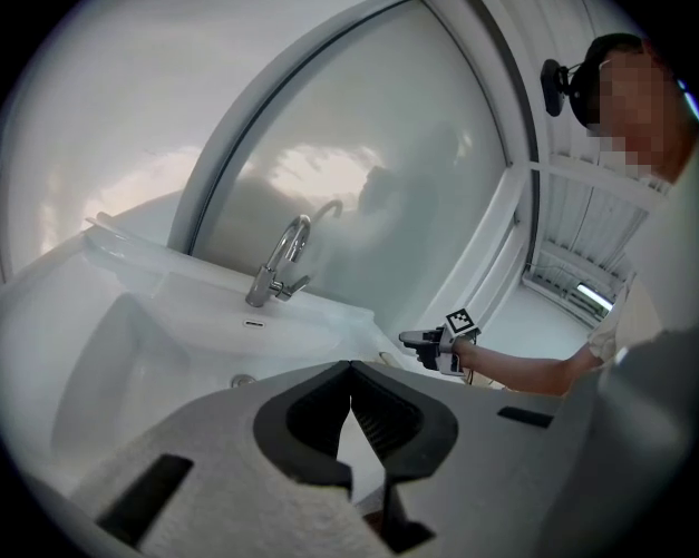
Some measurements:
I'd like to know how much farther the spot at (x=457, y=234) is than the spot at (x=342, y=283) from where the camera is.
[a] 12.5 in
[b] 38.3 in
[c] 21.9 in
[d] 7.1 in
a
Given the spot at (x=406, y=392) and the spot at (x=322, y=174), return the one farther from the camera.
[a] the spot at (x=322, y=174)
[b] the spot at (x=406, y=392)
a
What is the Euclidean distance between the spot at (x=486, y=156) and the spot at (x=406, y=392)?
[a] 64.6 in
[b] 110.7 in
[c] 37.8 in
a
